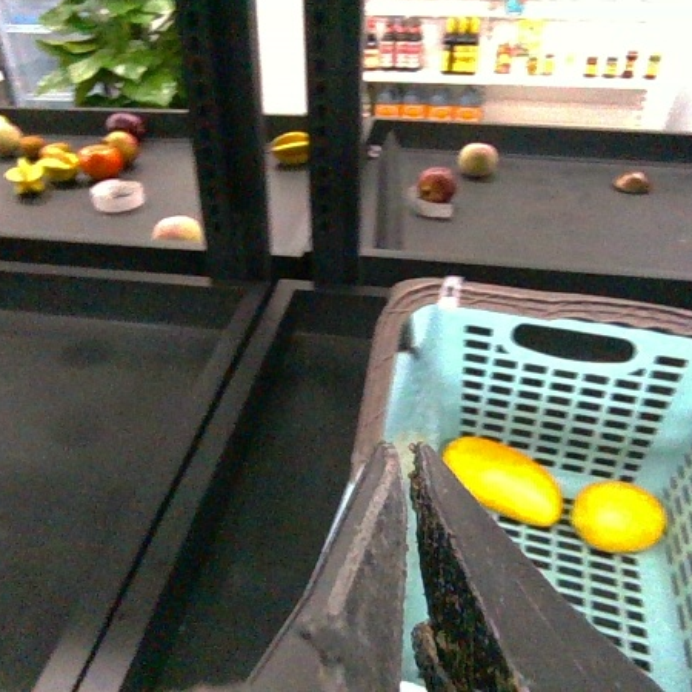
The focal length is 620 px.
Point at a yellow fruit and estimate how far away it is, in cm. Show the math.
Position in the image: (509, 483)
Endpoints: (444, 450), (561, 508)
Size in the image = √((561 - 444)² + (508 - 450)²) = 131 px
True size ≈ 11.8 cm
Depth = focal length · true size / size in the image = 620 · 11.8 / 131 = 55.8 cm
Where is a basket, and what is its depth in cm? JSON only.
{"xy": [658, 399], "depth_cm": 55.4}
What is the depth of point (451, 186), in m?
1.240
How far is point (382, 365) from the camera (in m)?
0.398
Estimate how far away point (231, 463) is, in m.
0.619
